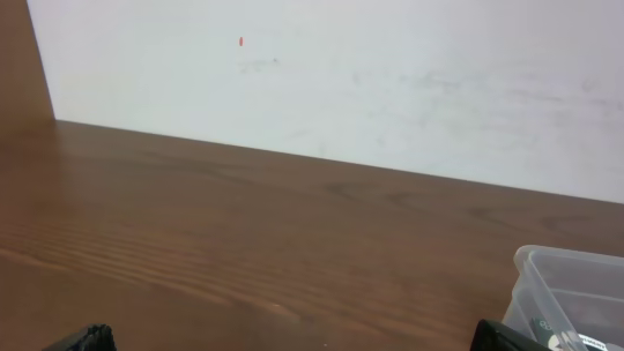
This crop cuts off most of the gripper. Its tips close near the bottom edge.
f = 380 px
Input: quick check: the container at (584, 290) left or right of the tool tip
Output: right
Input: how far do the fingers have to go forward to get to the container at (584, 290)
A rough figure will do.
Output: 16 cm
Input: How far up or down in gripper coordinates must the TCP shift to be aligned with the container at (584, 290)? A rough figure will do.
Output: 11 cm down
